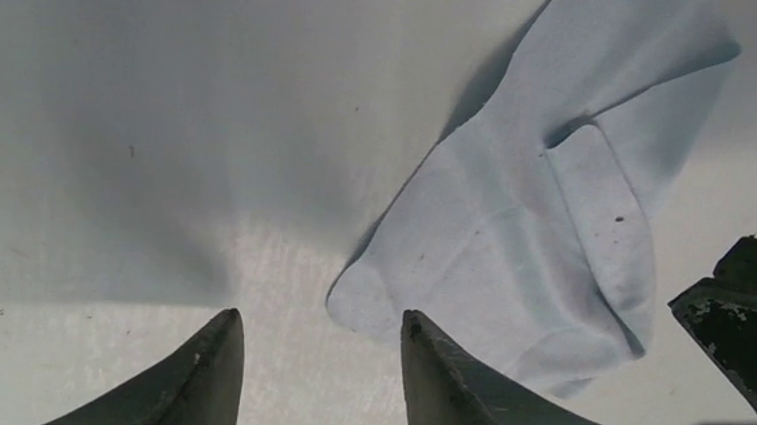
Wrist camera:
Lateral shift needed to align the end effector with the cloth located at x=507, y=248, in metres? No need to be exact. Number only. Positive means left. -0.06
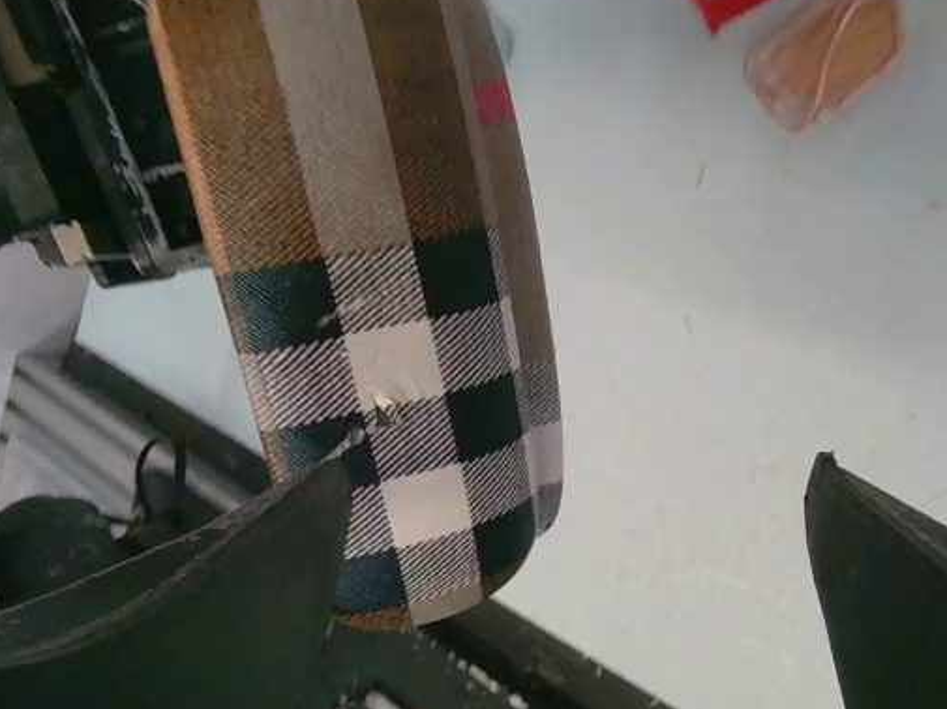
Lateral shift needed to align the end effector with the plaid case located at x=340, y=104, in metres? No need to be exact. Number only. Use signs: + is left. +0.04
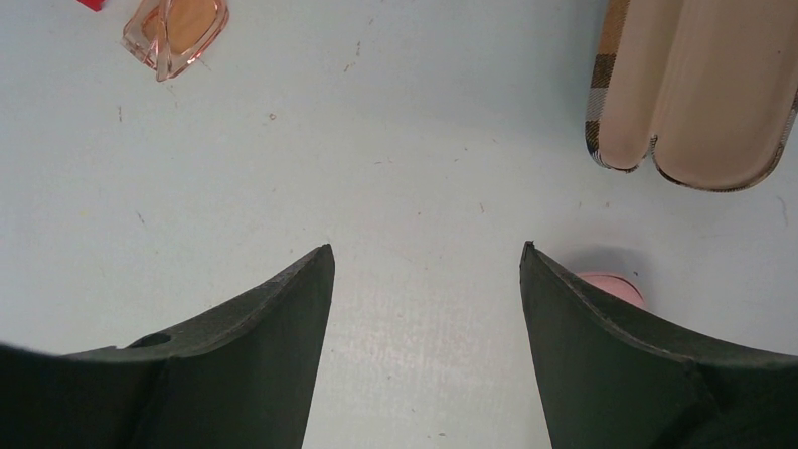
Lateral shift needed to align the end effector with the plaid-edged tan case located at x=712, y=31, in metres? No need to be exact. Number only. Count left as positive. -0.15
